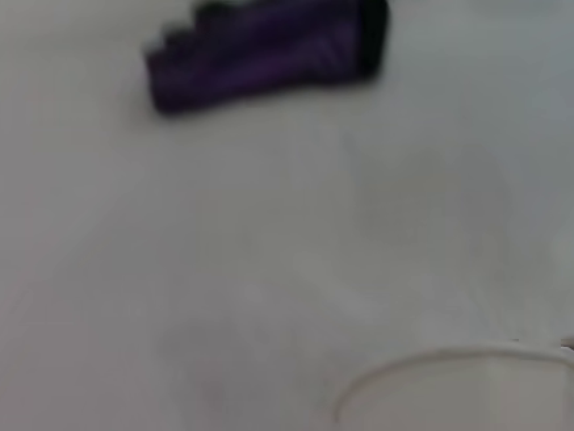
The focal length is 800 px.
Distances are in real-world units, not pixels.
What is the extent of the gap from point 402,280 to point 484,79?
14.1 cm

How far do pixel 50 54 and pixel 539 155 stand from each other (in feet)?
1.14

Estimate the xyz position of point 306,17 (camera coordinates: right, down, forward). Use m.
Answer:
(0.011, -0.110, 0.450)

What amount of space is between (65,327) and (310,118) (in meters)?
0.17

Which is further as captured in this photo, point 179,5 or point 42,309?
point 179,5

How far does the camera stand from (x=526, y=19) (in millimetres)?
459

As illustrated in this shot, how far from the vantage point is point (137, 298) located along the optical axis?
0.38m

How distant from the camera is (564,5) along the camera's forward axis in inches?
17.98

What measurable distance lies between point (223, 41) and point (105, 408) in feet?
0.74

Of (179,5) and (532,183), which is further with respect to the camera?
(179,5)

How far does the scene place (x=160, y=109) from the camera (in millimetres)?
471

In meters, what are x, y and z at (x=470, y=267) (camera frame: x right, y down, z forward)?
(0.078, 0.022, 0.344)

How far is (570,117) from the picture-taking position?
1.300 ft

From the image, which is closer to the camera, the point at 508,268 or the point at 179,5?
the point at 508,268

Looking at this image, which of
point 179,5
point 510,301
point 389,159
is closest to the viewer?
point 510,301

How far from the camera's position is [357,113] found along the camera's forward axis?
1.426 feet

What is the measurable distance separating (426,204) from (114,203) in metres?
0.17

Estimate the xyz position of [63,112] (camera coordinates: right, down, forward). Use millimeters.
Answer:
(-141, -65, 505)

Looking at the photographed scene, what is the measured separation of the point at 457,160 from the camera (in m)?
0.39

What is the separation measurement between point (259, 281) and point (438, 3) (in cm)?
22.5

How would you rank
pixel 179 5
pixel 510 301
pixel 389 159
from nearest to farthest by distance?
1. pixel 510 301
2. pixel 389 159
3. pixel 179 5

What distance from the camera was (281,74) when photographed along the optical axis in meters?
0.45

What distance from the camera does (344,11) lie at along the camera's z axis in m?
0.45
